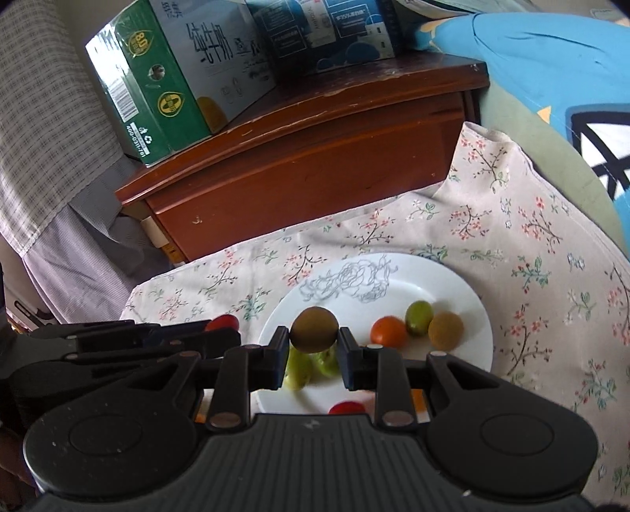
<question>If both were the same real size, which would look smaller in the photo: the brown-green fruit located at (315, 326) or the green pear-shaped fruit located at (298, 370)? Answer in JSON.</question>
<answer>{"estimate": "the green pear-shaped fruit"}</answer>
<question>Pulled directly away from the camera, would the green pear-shaped fruit located at (298, 370) lead the way ahead of the brown-green fruit located at (315, 326)? Answer in JSON.</question>
<answer>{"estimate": "yes"}</answer>
